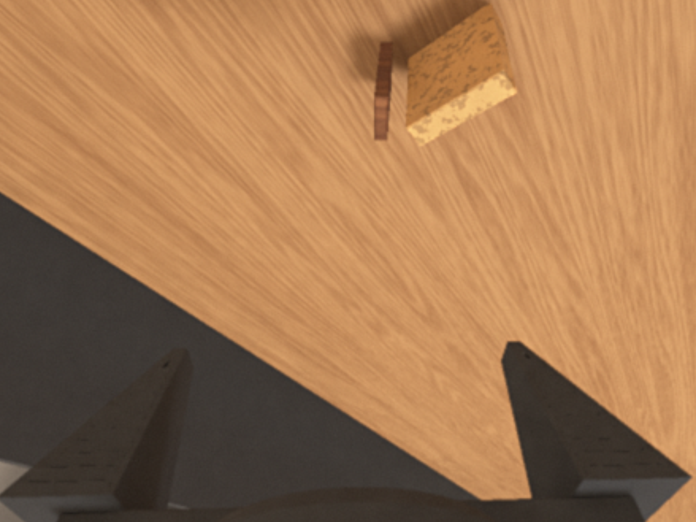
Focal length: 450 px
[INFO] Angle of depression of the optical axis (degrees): 37 deg
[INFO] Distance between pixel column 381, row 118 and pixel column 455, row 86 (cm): 4.1 cm
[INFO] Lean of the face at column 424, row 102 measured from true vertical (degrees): 0 deg
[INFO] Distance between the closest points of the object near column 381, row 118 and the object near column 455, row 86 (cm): 0.9 cm
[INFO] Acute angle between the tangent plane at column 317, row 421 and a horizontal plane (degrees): 90 deg
